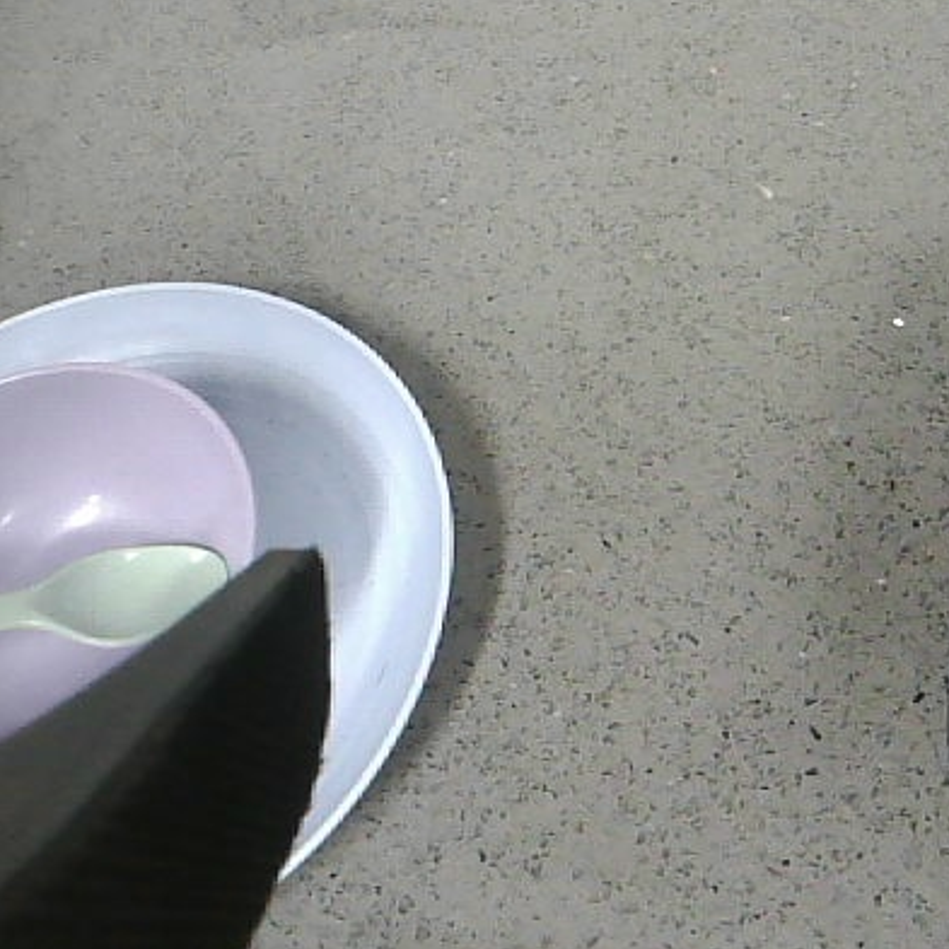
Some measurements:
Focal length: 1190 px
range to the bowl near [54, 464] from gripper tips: 35 centimeters
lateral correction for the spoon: left
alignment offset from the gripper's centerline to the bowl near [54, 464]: 20 centimeters left / 11 centimeters down
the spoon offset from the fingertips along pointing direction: 22 centimeters
